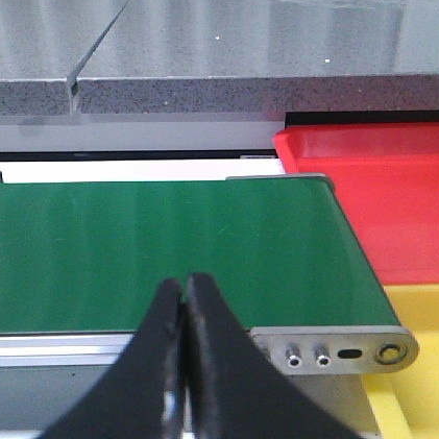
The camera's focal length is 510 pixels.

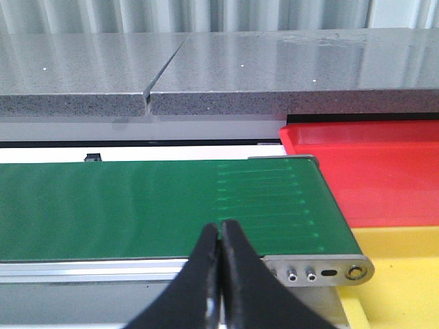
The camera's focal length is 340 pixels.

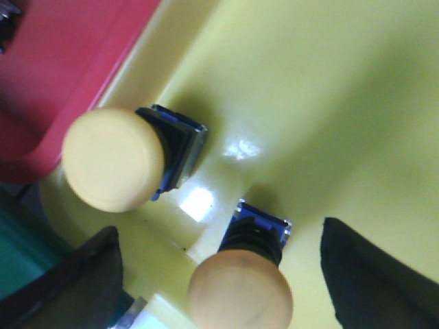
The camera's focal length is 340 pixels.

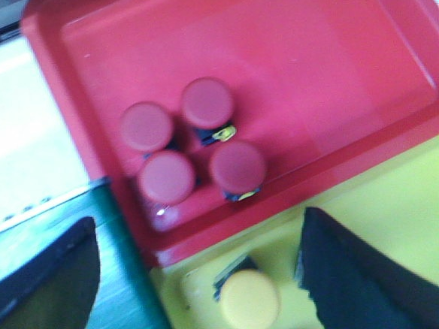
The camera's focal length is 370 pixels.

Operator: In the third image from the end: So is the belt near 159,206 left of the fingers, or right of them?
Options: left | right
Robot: left
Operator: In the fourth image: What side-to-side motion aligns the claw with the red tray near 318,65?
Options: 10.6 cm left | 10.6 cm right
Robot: 10.6 cm right
